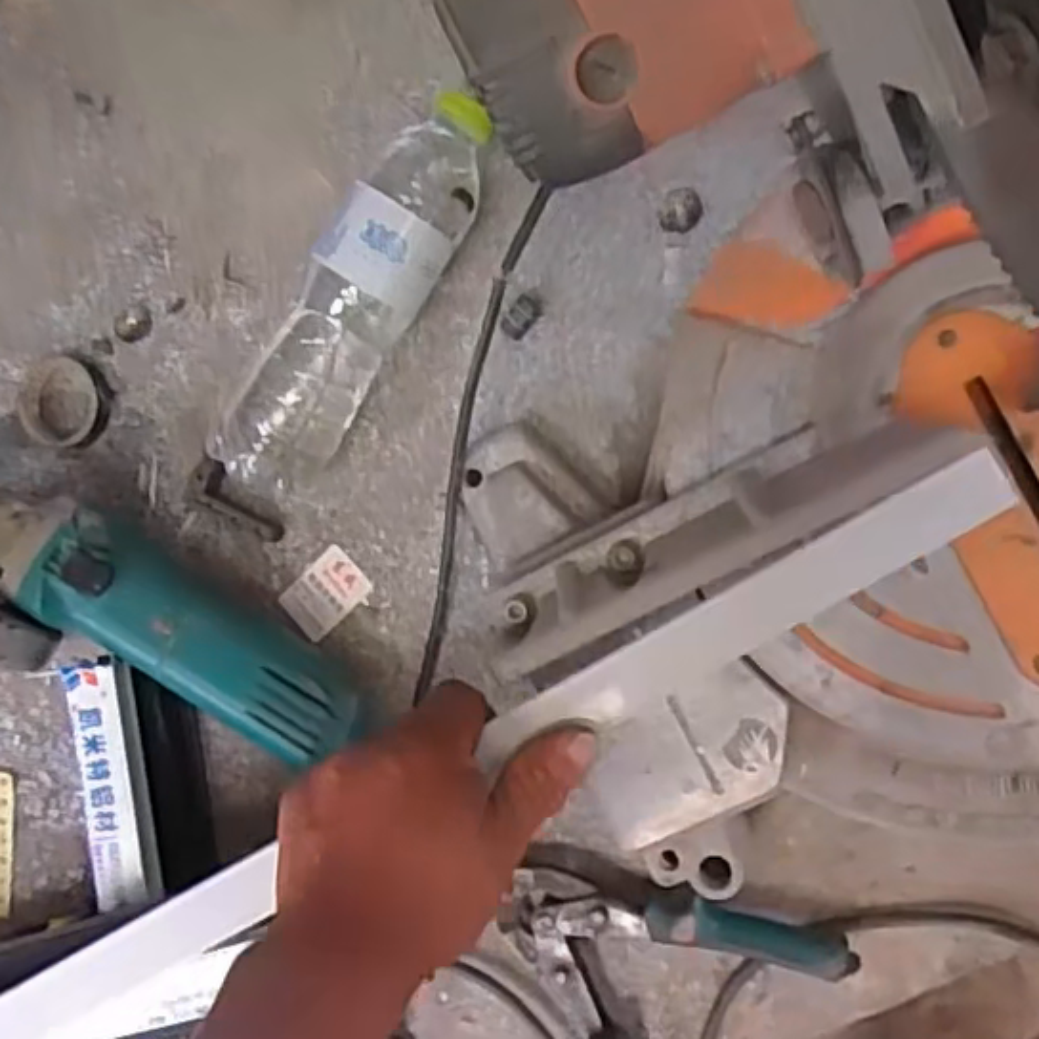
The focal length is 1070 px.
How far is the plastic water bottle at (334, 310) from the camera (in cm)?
55.2
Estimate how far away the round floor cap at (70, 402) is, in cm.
61.9
